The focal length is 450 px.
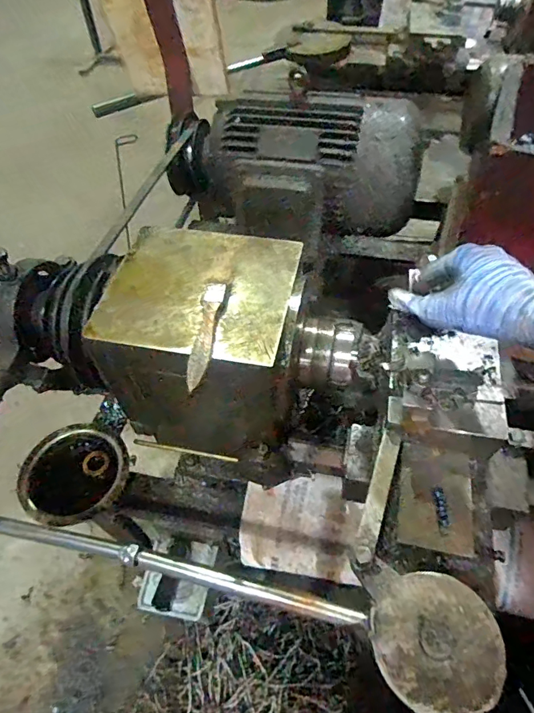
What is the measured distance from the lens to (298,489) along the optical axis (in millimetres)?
576

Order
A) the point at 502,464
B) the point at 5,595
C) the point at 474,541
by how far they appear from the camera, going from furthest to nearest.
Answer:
the point at 5,595, the point at 502,464, the point at 474,541

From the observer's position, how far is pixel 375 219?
2.119 feet

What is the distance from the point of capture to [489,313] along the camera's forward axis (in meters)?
0.34

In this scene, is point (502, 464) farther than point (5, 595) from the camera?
No

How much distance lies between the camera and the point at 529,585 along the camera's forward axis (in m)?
0.52

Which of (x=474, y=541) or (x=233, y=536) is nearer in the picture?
(x=474, y=541)

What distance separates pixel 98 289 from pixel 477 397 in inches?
15.37

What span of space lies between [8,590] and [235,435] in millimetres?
1259

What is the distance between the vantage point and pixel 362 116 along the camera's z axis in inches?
24.14

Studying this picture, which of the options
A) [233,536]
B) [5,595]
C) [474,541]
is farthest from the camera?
[5,595]

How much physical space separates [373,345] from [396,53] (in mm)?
905

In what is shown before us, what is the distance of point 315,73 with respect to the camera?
112.0cm

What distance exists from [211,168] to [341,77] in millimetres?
636

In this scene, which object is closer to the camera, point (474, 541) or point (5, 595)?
point (474, 541)

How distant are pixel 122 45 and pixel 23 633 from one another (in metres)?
1.43

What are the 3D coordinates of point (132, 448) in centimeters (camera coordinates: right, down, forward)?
(-17.9, 12.3, 60.2)

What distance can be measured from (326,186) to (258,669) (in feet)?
3.25

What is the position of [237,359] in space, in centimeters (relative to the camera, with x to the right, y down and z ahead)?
(-2.5, 0.3, 37.1)

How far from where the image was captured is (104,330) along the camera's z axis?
39.0cm

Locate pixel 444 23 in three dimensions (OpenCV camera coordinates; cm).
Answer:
(40.7, -76.3, 103.9)

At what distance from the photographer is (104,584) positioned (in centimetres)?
123.5

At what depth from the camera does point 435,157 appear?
107.3cm
